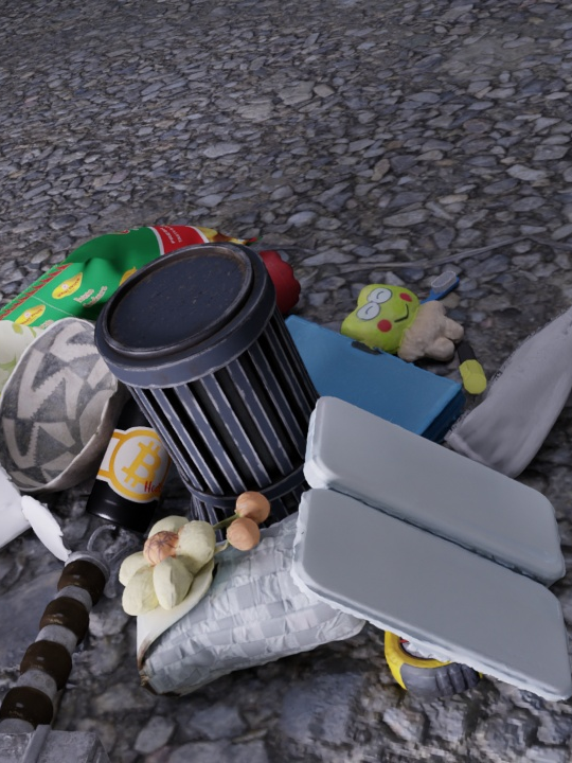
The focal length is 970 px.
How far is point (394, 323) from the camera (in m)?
0.942
